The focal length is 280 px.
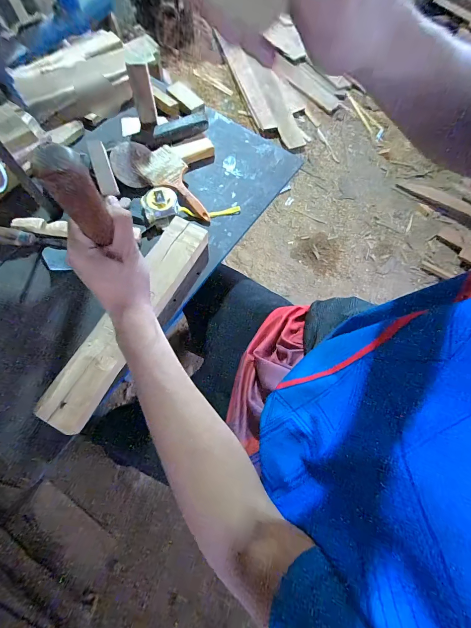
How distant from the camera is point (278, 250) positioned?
1471 mm

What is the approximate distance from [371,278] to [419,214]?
0.55 meters

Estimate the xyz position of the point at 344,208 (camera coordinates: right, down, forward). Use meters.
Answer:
(0.620, -0.597, 1.604)

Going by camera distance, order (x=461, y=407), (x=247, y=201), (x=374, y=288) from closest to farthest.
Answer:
1. (x=461, y=407)
2. (x=247, y=201)
3. (x=374, y=288)

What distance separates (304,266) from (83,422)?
1237 mm

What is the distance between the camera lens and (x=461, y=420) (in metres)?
0.18

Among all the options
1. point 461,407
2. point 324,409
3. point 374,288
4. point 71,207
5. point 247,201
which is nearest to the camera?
point 461,407

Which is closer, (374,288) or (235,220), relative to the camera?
(235,220)

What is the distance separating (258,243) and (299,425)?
1244 mm

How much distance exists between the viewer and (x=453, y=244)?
1.50 metres

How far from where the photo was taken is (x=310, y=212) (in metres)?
1.58

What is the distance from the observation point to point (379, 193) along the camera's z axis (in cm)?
165.7

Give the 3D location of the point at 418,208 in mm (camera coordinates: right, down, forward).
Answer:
(1037, -597, 1603)

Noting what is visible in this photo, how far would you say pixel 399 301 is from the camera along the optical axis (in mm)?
309

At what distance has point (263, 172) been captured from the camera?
632mm

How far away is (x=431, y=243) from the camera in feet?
4.93

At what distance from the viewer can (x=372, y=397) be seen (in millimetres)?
275

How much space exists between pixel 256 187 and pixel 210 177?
10.4 centimetres

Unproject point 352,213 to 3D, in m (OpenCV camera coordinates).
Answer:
(0.656, -0.564, 1.590)

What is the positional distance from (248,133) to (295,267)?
2.699 feet

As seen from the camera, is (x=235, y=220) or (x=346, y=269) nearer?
(x=235, y=220)

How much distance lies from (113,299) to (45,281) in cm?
32.5

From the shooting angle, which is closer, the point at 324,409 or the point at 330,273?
the point at 324,409
